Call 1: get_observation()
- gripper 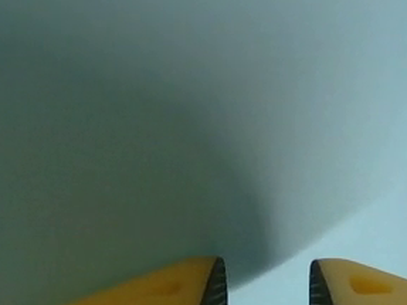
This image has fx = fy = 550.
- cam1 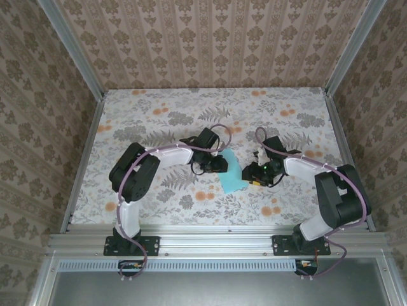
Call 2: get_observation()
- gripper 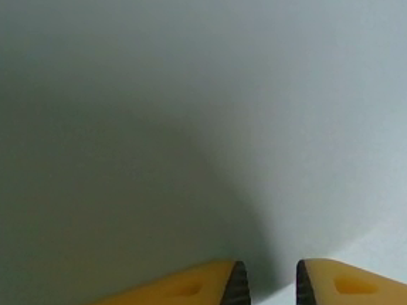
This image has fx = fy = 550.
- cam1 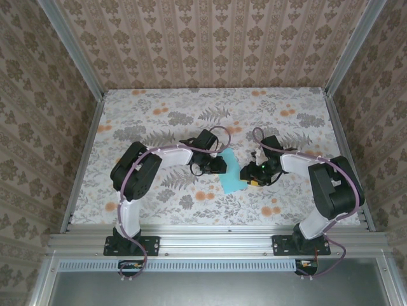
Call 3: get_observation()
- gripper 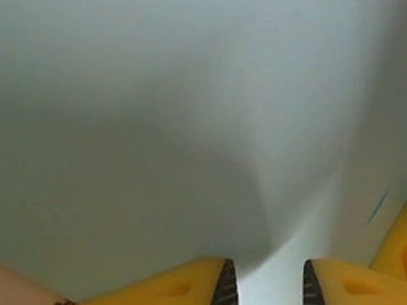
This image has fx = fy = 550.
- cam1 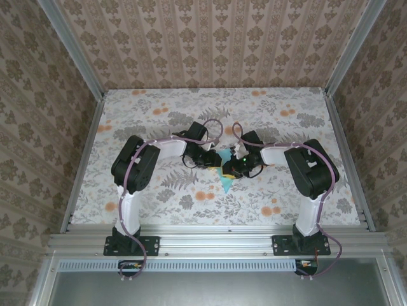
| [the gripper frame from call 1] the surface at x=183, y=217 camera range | 3.9 inches |
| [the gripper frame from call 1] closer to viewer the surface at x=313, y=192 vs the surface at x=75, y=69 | the surface at x=75, y=69 |
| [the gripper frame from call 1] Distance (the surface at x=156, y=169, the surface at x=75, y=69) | 0.8 inches |
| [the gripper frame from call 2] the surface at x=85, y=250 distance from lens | 3.2 inches |
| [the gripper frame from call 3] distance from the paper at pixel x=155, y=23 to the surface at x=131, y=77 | 0.3 inches |
